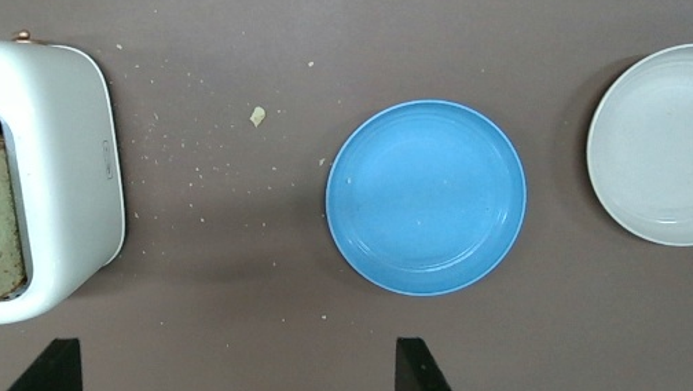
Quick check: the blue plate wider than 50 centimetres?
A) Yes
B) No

B

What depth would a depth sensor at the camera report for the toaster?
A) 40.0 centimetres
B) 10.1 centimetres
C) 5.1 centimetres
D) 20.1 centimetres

A

